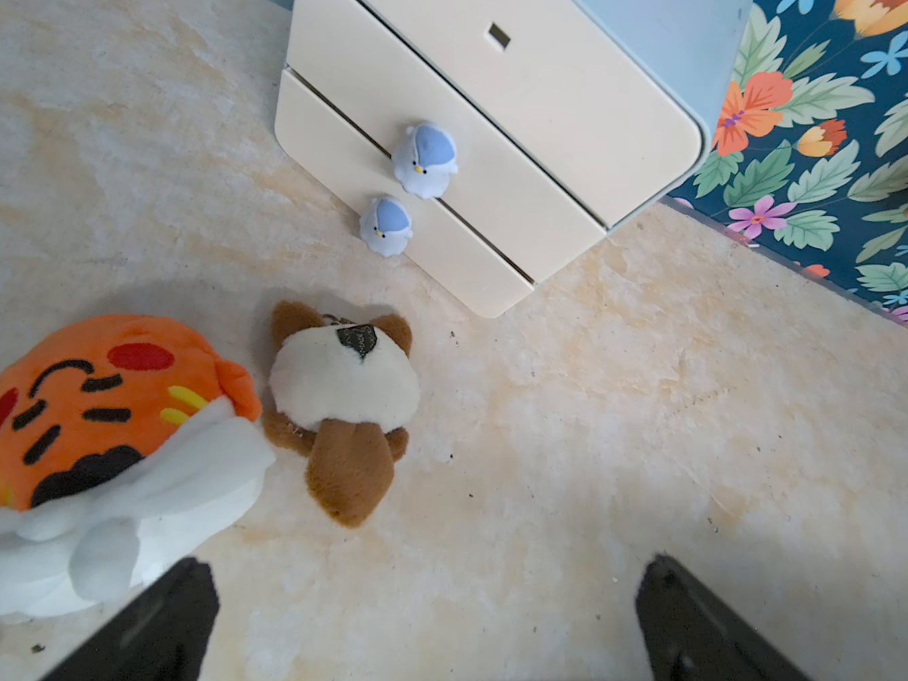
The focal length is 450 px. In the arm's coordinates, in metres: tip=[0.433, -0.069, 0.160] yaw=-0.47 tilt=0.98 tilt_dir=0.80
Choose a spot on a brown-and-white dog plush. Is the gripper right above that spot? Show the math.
Brown-and-white dog plush: pixel (345, 385)
Where the gripper would land: (310, 563)
Error right in the picture ~ 0.000 m
Error up in the picture ~ 0.069 m
Picture right, in the arm's axes = (cos(yaw), sin(yaw)) = (cos(-0.47), sin(-0.47)) = (0.892, -0.453)
Picture up, in the arm's axes = (-sin(yaw), cos(yaw)) = (0.453, 0.892)
Move = error right * picture right + error up * picture up = 0.000 * (0.892, -0.453) + 0.069 * (0.453, 0.892) = (0.031, 0.062) m
New position = tip + move = (0.433, -0.069) + (0.031, 0.062) = (0.464, -0.007) m
Length of the move = sqrt(0.031**2 + 0.062**2) = 0.069 m
Lined up (within 0.02 m)? 0.069 >= 0.02, so no
